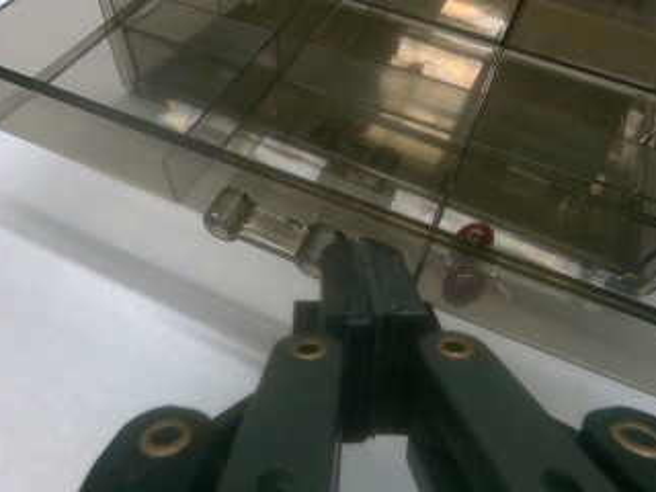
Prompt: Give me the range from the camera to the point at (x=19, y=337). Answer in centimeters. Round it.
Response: ~14 cm

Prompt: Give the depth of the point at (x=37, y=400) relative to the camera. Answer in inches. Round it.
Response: ~5 in

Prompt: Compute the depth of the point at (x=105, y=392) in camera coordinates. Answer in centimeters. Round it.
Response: ~13 cm

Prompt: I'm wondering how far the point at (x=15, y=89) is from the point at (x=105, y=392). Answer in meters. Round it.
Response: ~0.09 m

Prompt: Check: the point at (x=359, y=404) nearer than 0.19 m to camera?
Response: Yes

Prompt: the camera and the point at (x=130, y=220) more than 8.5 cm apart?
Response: Yes

